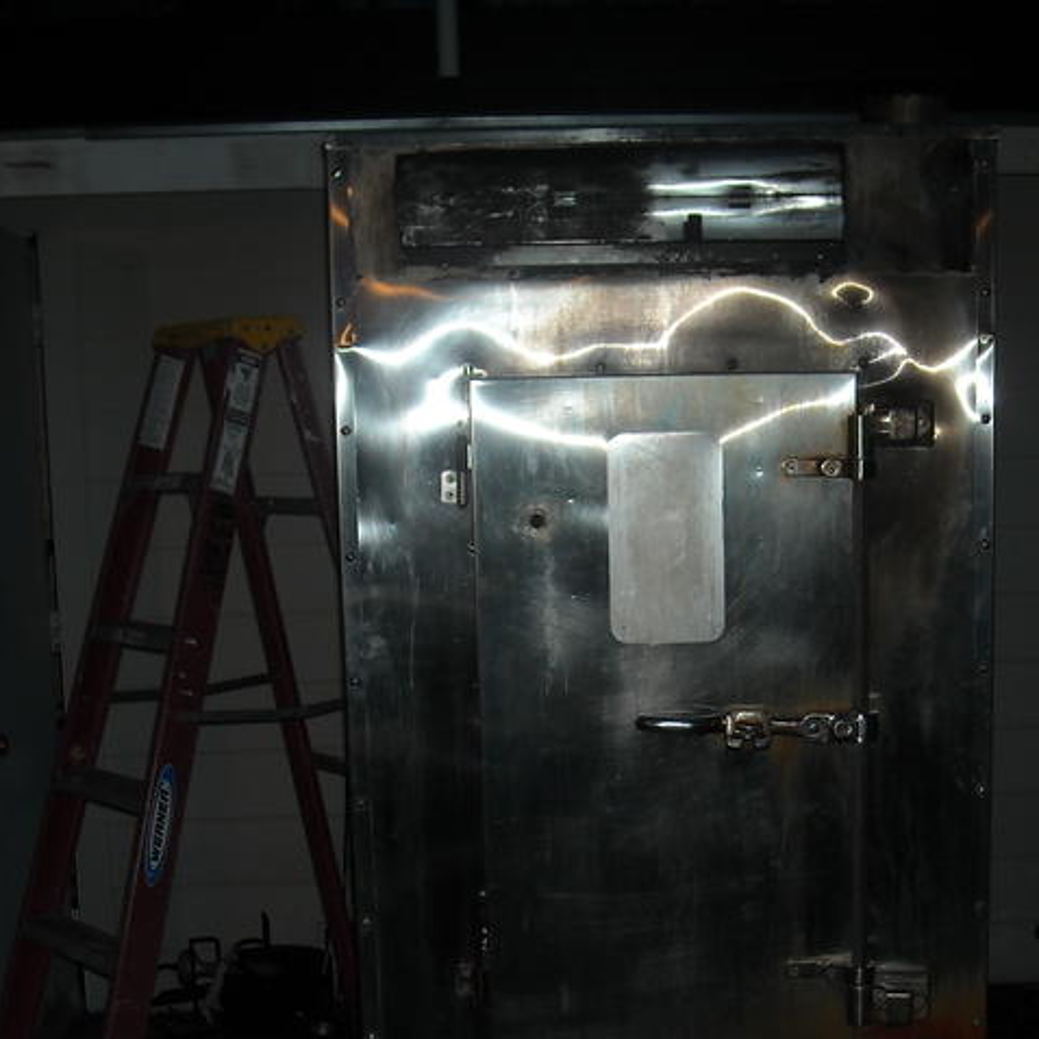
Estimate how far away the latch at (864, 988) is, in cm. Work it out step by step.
Opposite edges: (787, 972), (929, 993)
Actual size ~ 20.6 cm
Size in the image = sqrt((929 - 787)**2 + (993 - 972)**2) = 144 px
Focal length ~ 1980 px
Distance = focal length * actual size / size in the image = 1980 * 20.6 / 144 = 283.2 cm
